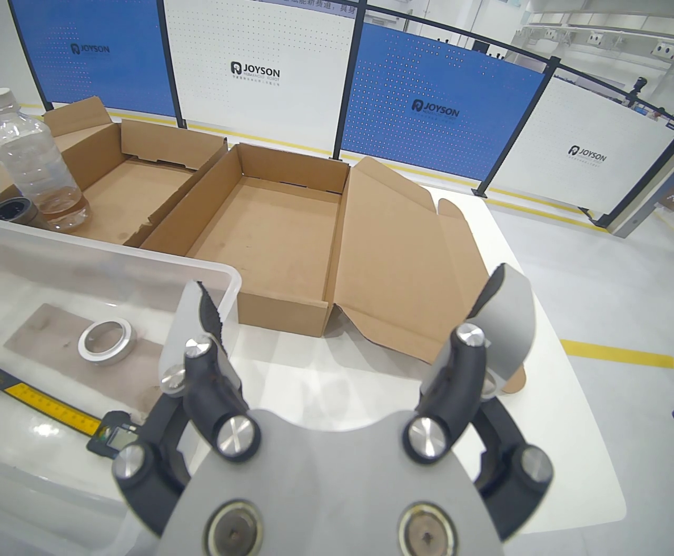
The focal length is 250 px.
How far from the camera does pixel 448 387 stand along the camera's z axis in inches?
2.74

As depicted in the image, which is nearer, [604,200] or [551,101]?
[551,101]

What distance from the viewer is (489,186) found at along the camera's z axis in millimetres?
2415

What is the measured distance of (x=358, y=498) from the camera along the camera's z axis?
0.160ft

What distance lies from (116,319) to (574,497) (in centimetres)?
50.9

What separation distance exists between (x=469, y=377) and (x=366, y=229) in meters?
0.297

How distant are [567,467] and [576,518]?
1.85 inches

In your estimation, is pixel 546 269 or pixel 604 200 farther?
pixel 604 200

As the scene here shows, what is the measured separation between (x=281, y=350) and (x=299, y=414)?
68 mm

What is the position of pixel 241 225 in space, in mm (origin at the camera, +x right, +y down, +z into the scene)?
(-152, -68, 402)

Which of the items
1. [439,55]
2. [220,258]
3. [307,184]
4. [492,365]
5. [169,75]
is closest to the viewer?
[492,365]

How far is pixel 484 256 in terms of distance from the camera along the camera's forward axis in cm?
45.6

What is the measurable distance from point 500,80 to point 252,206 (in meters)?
2.344

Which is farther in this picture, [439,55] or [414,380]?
[439,55]

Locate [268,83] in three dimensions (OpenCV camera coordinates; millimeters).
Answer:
(-555, -1517, 2015)

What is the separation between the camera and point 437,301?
337mm

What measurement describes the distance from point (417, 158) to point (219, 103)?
1852mm

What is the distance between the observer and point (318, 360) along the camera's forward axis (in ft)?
0.921

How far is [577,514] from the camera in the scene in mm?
211

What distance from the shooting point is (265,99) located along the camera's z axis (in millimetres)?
2103

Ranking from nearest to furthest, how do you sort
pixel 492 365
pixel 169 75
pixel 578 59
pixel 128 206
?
pixel 492 365 < pixel 128 206 < pixel 169 75 < pixel 578 59

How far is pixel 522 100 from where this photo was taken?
6.129ft

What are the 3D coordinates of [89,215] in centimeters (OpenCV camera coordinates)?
(-37.6, -7.9, 36.0)
